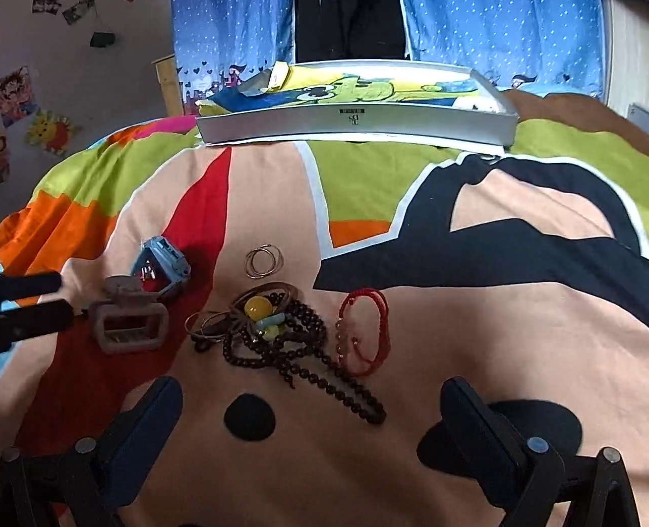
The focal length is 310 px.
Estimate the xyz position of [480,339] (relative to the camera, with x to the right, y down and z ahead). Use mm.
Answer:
(101, 47, 177)

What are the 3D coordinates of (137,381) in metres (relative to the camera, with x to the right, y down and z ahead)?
(-0.124, 0.076, 0.167)

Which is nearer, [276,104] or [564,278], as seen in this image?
[564,278]

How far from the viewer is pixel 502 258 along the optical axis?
0.196 metres

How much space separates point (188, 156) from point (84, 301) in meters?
0.219

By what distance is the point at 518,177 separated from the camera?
237mm

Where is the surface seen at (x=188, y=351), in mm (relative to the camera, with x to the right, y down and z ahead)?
(-100, 64, 207)

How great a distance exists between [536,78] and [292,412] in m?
1.026

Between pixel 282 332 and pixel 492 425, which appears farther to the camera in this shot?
pixel 282 332

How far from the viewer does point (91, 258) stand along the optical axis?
0.295 metres

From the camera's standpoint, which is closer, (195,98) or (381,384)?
(381,384)

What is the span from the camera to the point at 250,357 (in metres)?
0.182

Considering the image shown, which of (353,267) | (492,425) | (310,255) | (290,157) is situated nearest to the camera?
(492,425)

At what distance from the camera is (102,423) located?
135 mm

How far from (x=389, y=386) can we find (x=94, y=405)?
19.4 centimetres

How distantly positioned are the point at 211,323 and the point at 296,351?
3.50 inches

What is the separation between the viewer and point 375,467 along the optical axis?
134 mm

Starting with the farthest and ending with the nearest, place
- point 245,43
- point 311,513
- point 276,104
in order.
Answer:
1. point 245,43
2. point 276,104
3. point 311,513

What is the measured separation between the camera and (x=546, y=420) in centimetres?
12.9

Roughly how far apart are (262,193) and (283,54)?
94.8 centimetres

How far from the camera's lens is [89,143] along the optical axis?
1621mm

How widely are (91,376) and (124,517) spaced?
0.112 meters

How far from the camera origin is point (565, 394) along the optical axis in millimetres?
131
